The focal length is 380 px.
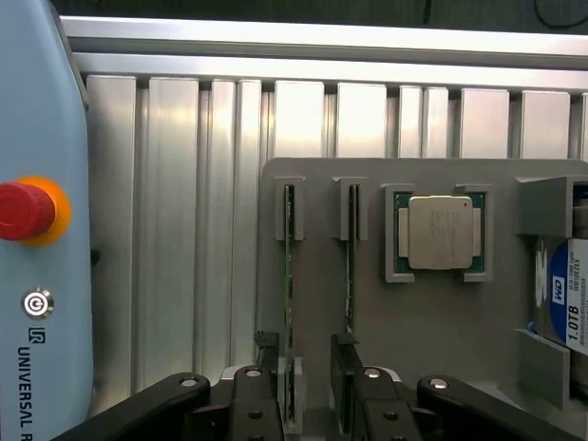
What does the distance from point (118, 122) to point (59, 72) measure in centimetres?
4.3

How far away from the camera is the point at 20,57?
7.67 inches

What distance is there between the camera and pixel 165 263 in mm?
238

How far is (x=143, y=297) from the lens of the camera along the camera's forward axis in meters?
0.238

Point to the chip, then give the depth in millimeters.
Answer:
(289, 280), 214 millimeters

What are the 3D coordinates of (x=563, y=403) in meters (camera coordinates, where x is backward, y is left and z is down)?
(-0.198, -0.145, 0.098)

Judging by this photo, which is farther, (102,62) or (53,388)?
(102,62)

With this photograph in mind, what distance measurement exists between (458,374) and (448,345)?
0.020 m

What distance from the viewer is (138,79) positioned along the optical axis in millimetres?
238

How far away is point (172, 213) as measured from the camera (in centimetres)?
23.8

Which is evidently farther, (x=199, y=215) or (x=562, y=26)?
(x=562, y=26)

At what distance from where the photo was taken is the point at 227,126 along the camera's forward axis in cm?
23.8

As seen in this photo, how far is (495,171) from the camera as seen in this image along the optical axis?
23.5 cm

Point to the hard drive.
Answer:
(568, 298)

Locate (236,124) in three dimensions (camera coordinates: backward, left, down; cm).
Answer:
(-23.9, 3.7, -6.1)

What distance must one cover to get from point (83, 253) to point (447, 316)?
219 mm

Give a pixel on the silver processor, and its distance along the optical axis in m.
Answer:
(440, 233), 0.219 m

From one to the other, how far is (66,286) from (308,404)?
0.157 meters

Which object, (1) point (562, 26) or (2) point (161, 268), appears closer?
(2) point (161, 268)

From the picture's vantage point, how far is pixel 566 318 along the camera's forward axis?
0.203 metres
